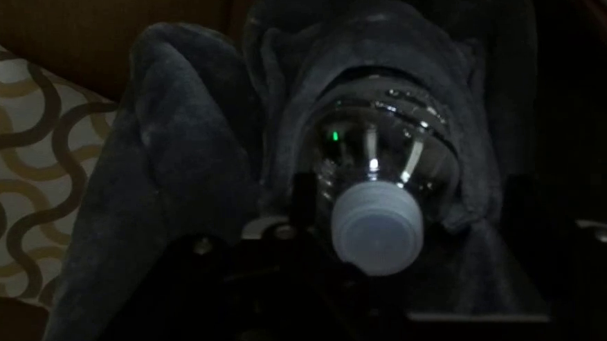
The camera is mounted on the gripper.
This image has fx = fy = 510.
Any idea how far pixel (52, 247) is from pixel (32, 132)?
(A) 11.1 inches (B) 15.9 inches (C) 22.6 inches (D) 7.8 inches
D
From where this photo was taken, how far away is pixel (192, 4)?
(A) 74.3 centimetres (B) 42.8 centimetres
A
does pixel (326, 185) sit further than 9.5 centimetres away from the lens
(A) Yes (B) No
A
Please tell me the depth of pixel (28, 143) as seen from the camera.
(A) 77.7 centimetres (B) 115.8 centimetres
A
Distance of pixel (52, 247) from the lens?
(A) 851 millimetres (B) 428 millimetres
A
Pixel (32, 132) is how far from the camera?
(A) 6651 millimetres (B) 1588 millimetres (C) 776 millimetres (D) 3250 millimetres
C
